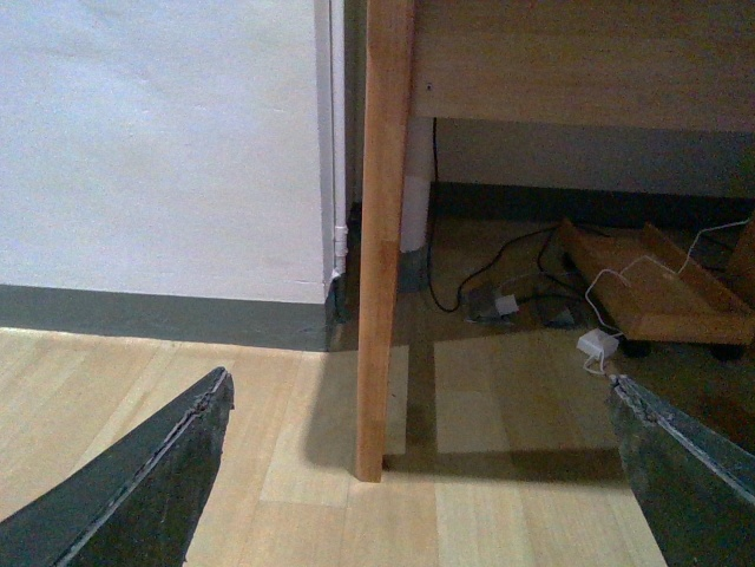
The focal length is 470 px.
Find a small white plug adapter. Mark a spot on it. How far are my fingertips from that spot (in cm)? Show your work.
Where the fingertips would meet: pixel (418, 389), depth ≈ 10.2 cm
Small white plug adapter: pixel (596, 343), depth ≈ 95.8 cm
Forward = object depth - fingertip depth = 95.8 - 10.2 = 85.6 cm
Right of the fingertips ≈ 43.9 cm
Down from the fingertips ≈ 8.7 cm
Distance = √(forward² + right² + down²) = √(85.6² + 43.9² + 8.7²) = 96.6 cm
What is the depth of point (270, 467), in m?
0.69
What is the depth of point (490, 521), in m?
0.62
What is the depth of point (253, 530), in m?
0.60
